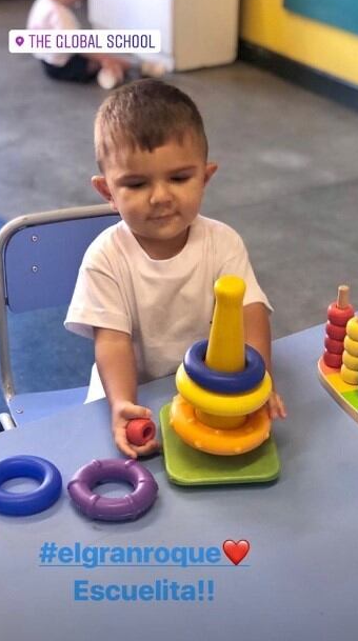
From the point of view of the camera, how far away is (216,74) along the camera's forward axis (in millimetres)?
4008

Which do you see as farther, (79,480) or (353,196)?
(353,196)

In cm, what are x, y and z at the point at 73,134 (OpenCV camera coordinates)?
(-38, -67, 338)

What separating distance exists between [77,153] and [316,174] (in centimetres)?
82

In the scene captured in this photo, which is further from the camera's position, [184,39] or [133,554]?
[184,39]

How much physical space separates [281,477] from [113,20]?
12.0ft

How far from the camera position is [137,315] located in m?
1.12

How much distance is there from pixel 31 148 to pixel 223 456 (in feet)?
8.39

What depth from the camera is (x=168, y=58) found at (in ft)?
13.1

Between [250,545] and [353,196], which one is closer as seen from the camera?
[250,545]

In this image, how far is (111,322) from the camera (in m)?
1.05

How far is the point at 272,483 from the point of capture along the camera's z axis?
870 mm

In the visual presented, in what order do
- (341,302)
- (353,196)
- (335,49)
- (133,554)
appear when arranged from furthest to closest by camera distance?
(335,49) > (353,196) > (341,302) > (133,554)

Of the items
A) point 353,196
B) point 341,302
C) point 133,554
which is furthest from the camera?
point 353,196

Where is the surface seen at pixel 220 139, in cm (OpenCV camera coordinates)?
(15, -64, 332)

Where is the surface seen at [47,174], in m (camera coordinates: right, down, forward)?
(-0.43, -0.48, 3.07)

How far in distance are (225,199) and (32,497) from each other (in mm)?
2132

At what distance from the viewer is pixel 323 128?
3430mm

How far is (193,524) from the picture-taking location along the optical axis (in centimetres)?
82

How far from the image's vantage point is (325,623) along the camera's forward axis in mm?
718

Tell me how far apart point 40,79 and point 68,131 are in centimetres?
68

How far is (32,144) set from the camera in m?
3.31

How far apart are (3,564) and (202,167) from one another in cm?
47
